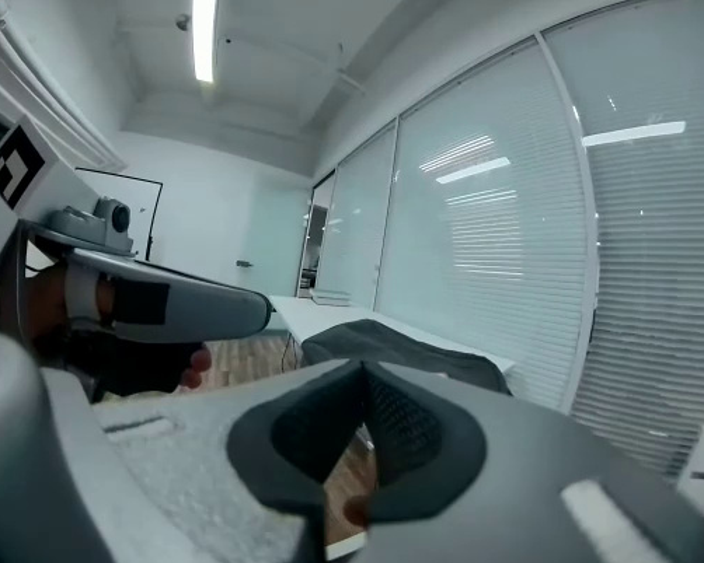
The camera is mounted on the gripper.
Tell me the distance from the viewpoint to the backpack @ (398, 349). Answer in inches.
22.5 inches.
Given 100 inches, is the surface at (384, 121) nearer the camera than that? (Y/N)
Y.
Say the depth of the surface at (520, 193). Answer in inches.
25.2 inches.
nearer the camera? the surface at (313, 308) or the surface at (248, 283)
The surface at (313, 308).
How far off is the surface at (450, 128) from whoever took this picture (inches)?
36.8 inches.
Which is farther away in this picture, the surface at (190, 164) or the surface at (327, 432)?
The surface at (190, 164).
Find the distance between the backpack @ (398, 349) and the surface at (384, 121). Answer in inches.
73.0 inches.
